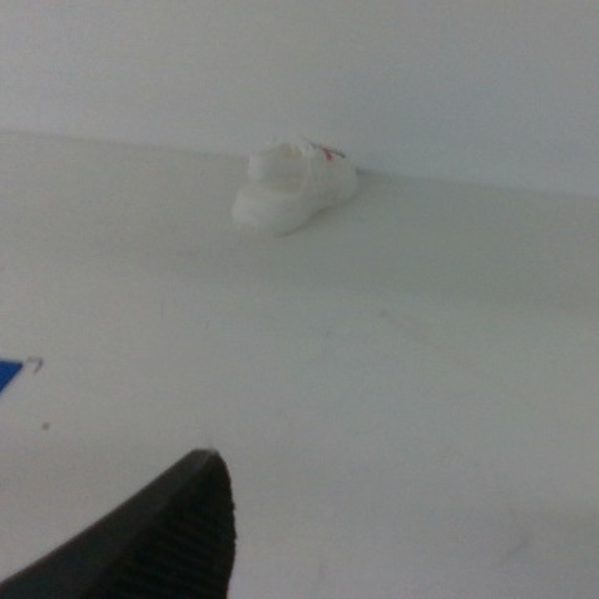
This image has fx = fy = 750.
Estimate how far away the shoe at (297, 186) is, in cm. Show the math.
True size ≈ 6.9 cm
Edge pixels: (283, 234), (312, 142)
Size in the image = √((312 − 283)² + (234 − 142)²) = 96 px
Distance = focal length × true size ÷ size in the image = 750 × 6.9 ÷ 96 = 53.9 cm
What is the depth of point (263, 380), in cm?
38.1
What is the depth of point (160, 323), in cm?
42.0
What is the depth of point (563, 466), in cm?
34.2
